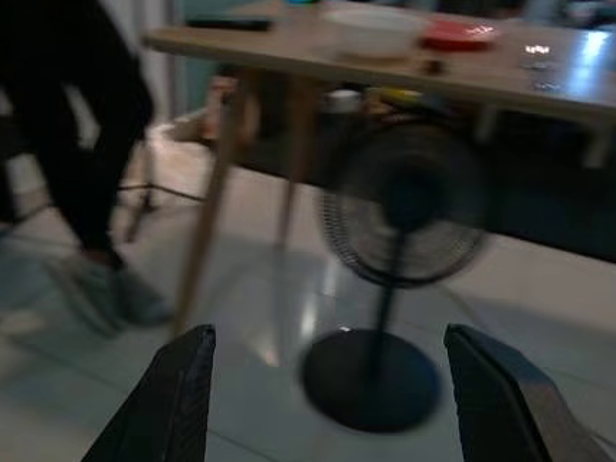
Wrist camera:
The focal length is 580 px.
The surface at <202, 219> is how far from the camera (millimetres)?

Roughly 1068 millimetres from the viewpoint.

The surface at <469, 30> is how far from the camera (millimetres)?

Roughly 999 millimetres from the viewpoint.

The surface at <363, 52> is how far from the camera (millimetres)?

Roughly 856 millimetres from the viewpoint.

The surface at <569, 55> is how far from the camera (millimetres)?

Roughly 954 millimetres from the viewpoint.

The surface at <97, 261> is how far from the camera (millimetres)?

Roughly 1218 millimetres from the viewpoint.

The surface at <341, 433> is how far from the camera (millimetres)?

Roughly 1069 millimetres from the viewpoint.

